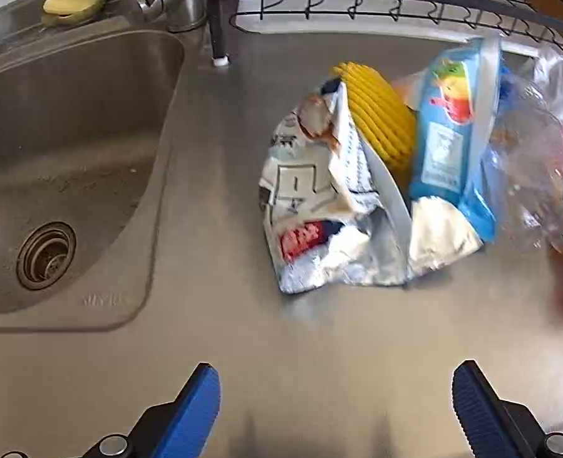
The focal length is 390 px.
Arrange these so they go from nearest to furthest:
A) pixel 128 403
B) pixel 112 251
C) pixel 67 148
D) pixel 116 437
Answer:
pixel 116 437 < pixel 128 403 < pixel 112 251 < pixel 67 148

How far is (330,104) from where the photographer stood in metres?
0.190

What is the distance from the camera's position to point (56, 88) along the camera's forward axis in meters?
0.462

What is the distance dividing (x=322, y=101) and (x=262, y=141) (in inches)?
2.72

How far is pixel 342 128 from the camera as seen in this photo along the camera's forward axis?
0.190 m

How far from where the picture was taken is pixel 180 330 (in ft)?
0.599

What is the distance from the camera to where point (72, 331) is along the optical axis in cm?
18.5

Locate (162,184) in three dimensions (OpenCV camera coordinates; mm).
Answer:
(-78, -30, 242)

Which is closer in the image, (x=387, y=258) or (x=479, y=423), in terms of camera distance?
(x=479, y=423)

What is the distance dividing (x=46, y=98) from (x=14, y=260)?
241 millimetres

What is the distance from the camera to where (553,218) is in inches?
6.76

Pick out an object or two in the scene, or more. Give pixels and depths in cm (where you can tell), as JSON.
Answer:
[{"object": "blue wrapper", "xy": [454, 140], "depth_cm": 20.2}, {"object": "crumpled white snack bag", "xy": [319, 197], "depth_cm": 18.9}, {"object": "steel counter", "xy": [338, 364], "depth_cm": 16.9}, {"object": "sink", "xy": [6, 190]}]

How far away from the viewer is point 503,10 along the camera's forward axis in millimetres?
249

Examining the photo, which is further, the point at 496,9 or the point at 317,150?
the point at 496,9

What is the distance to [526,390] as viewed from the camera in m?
0.153

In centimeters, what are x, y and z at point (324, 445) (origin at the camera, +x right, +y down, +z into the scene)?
(1.7, 9.4, 14.8)

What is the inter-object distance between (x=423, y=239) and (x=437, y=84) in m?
0.101

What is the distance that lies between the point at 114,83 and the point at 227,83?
0.882 ft
